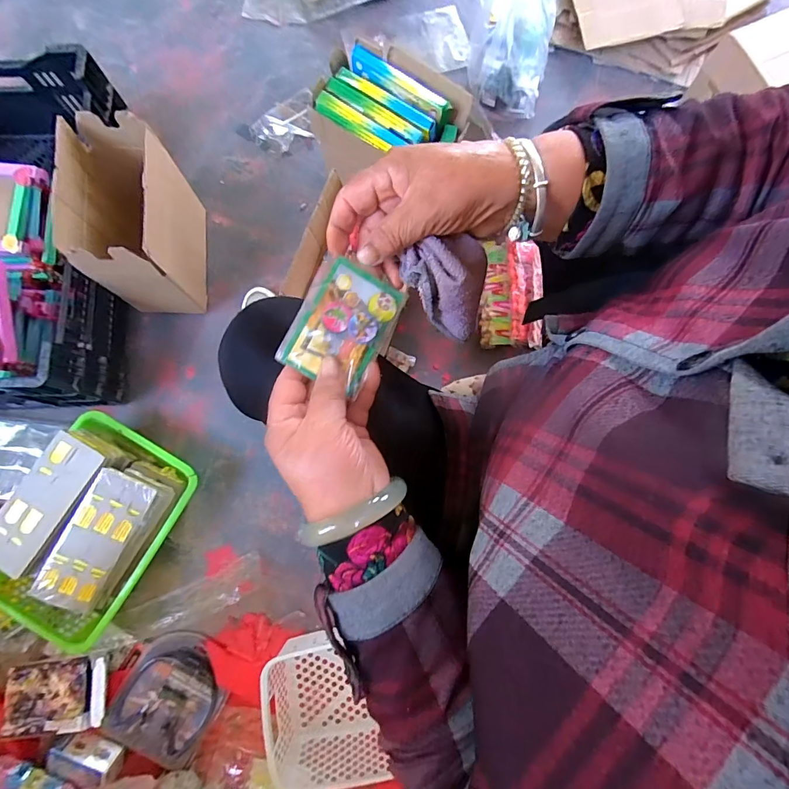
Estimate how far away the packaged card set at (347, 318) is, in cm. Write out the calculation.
Edges: (371, 270), (313, 380)
Actual span ≈ 8.7 cm
Apparent span = √((371 − 313)² + (380 − 270)²) = 124 px
Focal length ≈ 410 px
Distance from the camera = focal length × actual span / apparent span = 410 × 8.7 / 124 = 28.8 cm
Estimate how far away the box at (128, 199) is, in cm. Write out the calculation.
Edges: (130, 112), (132, 306)
Actual span ≈ 34.6 cm
Apparent span = √((132 − 130)² + (306 − 112)²) = 194 px
Distance from the camera = focal length × actual span / apparent span = 410 × 34.6 / 194 = 73.1 cm
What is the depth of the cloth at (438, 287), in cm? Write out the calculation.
Edges: (459, 234), (459, 341)
Actual span ≈ 7.6 cm
Apparent span = 341 − 234 = 107 px
Distance from the camera = focal length × actual span / apparent span = 410 × 7.6 / 107 = 29.1 cm
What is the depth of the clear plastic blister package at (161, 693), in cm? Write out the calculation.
Edges: (201, 633), (137, 753)
Actual span ≈ 22.4 cm
Apparent span = √((201 − 137)² + (753 − 633)²) = 136 px
Distance from the camera = focal length × actual span / apparent span = 410 × 22.4 / 136 = 67.5 cm
